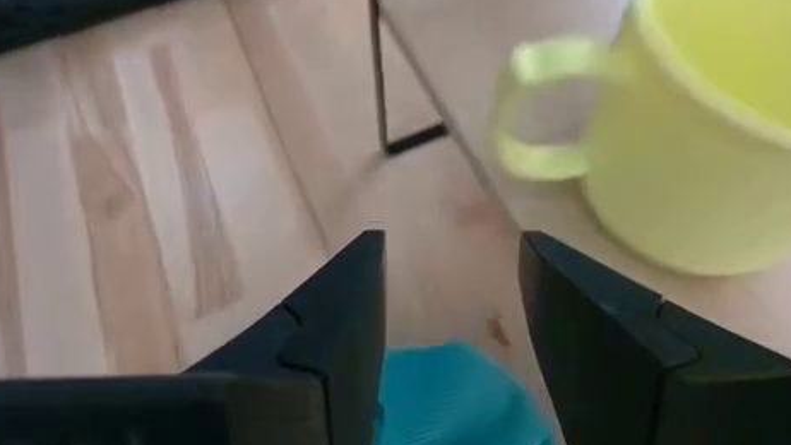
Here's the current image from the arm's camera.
Turned a quarter turn counterclockwise, would the yellow mug seen at (779, 67) sit above the handle seen at (559, 59) in the picture?
yes
To set a cup at the far left of the pair in the image, next to which object should it go, the handle seen at (559, 59) or the yellow mug seen at (779, 67)?
the handle
